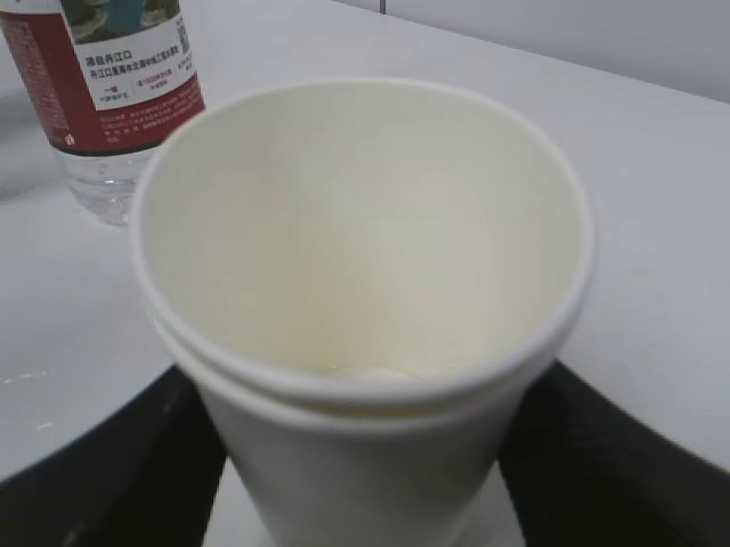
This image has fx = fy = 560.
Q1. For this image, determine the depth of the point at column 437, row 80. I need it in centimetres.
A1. approx. 36 cm

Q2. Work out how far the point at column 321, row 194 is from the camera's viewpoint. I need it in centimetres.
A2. approx. 12 cm

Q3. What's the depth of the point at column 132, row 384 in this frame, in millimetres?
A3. approx. 176 mm

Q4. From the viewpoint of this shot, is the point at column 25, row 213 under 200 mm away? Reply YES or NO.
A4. NO

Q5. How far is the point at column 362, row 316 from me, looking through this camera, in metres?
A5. approx. 0.14 m

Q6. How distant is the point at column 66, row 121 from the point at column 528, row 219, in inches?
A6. approx. 7 in

